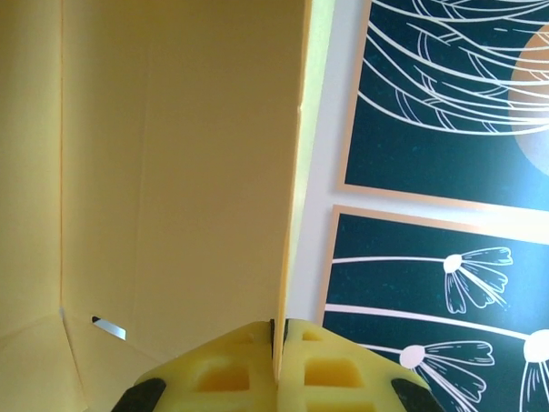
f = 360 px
Of the spot at (189, 227) and the spot at (363, 169), the lower depth value goes to the spot at (189, 227).
A string stretched from the spot at (545, 91) to the spot at (166, 192) would measure 55.0 cm.
Between the spot at (545, 91) and the spot at (166, 192), the one that comes first in depth is the spot at (166, 192).
The distance between the camera and the spot at (529, 127) comes out to 47.9 cm.
The spot at (363, 169) and the spot at (512, 76) sit about 22.6 cm from each other.
The spot at (512, 76) appears at a camera distance of 47.9 cm.
Looking through the camera, the spot at (463, 127) is about 49.3 cm away.
Straight-line distance, the spot at (463, 127) to the spot at (529, 127): 8.2 cm.
